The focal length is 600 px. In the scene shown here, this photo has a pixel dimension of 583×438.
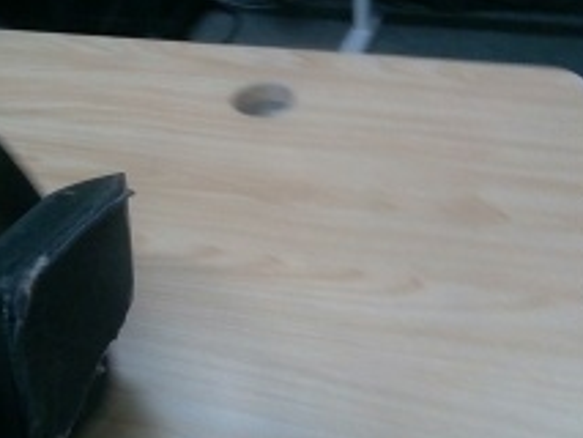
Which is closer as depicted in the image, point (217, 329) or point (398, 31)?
point (217, 329)

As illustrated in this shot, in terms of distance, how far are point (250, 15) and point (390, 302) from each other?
6.023 ft

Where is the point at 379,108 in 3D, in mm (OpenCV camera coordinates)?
(68, -86, 455)

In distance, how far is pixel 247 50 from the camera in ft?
1.770

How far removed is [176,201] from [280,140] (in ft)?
0.295

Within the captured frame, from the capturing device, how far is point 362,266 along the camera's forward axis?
13.38 inches

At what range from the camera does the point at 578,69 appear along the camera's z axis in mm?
1597

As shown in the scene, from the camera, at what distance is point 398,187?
0.387 meters

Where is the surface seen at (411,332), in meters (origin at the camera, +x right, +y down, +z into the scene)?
(0.061, 0.057, 0.305)

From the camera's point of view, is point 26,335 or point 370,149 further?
point 370,149

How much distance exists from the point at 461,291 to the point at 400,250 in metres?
0.043

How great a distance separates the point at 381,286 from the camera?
0.329 meters

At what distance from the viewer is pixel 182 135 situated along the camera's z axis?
0.448 m

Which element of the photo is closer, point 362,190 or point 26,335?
point 26,335

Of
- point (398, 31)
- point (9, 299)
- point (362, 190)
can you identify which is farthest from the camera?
point (398, 31)

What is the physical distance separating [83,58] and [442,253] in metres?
0.388

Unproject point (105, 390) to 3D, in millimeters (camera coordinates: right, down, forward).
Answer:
(-90, 83, 295)

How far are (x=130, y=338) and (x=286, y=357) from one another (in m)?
0.083

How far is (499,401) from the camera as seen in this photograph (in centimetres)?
27.5

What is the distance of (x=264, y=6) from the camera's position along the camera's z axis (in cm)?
203.0

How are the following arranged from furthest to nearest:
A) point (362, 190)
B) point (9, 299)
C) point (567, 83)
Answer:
point (567, 83) > point (362, 190) > point (9, 299)

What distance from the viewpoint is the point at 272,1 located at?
81.18 inches

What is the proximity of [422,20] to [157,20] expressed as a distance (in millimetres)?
831
